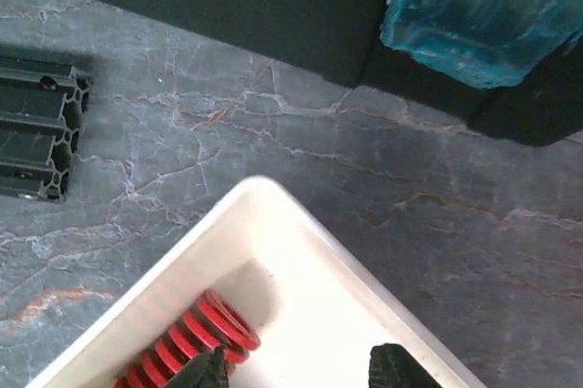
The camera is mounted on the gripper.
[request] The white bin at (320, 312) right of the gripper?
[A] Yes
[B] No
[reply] A
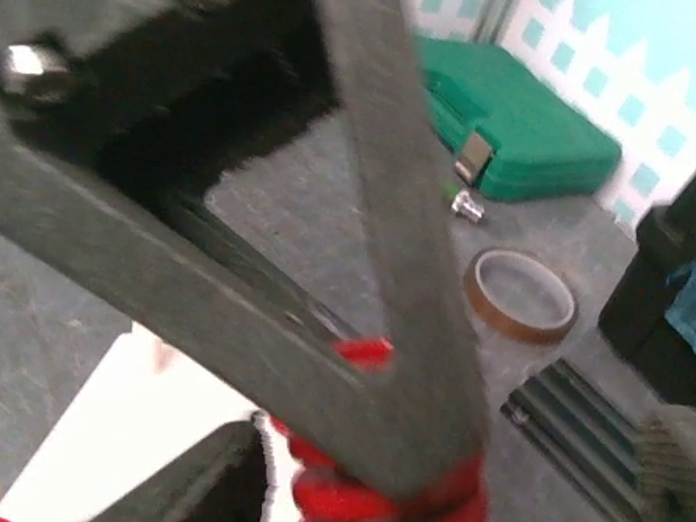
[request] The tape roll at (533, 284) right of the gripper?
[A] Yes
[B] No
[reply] A
